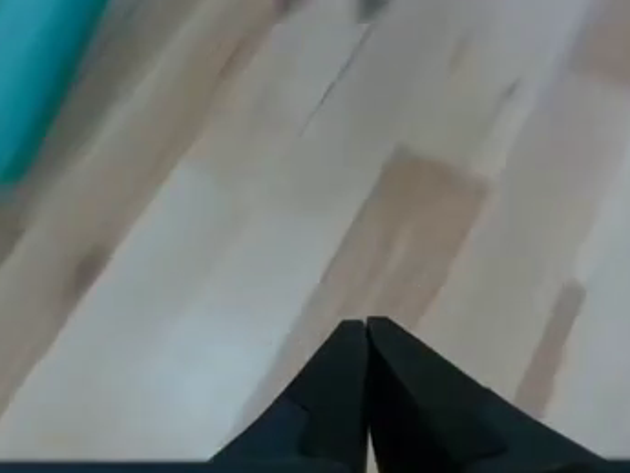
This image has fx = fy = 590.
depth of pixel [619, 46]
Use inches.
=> 11.2 inches.
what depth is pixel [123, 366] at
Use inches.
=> 9.6 inches.
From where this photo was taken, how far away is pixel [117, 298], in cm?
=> 25.6 centimetres.
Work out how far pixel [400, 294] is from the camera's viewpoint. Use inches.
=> 9.7 inches.
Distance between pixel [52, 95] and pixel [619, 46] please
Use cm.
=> 27.6 centimetres.
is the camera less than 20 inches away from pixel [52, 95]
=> Yes.
